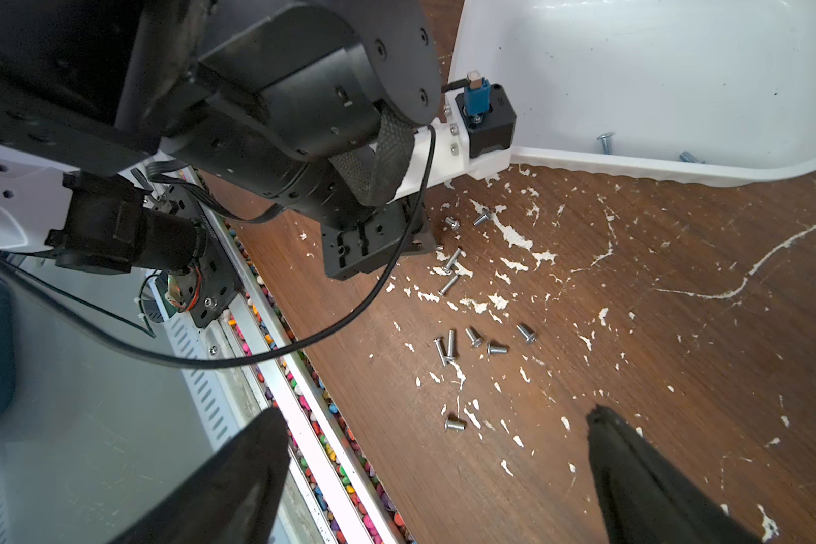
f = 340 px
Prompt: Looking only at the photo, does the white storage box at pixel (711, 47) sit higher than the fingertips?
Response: yes

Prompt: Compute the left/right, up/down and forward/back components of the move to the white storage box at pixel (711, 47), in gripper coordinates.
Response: right by 21.4 cm, up by 9.1 cm and forward by 23.8 cm

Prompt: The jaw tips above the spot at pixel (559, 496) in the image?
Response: yes

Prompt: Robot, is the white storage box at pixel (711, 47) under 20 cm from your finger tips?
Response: no

